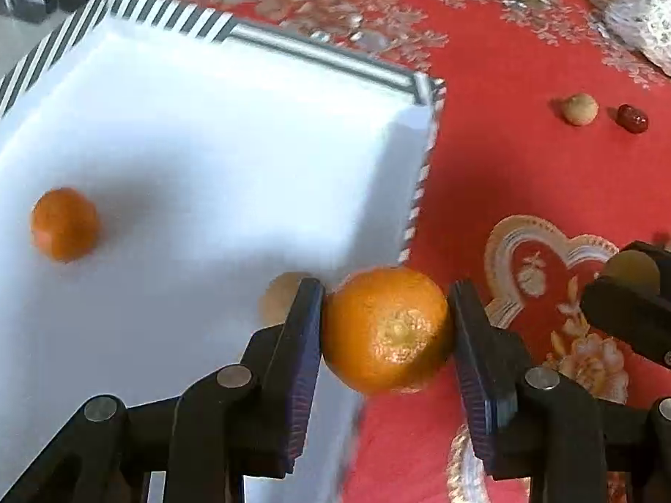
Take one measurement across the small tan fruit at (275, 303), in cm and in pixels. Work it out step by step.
True size ≈ 2.4 cm
Endpoints: (261, 323), (298, 271)
Size in pixels = √((298 − 261)² + (323 − 271)²) = 64 px
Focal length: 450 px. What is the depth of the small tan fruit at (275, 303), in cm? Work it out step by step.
Depth = focal length × true size / size in pixels = 450 × 2.4 / 64 = 16.9 cm
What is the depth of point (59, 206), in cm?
15.1
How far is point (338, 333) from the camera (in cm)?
10.3
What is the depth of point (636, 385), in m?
0.19
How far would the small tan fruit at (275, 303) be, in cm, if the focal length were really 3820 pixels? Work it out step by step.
Depth = focal length × true size / size in pixels = 3820 × 2.4 / 64 = 143.2 cm
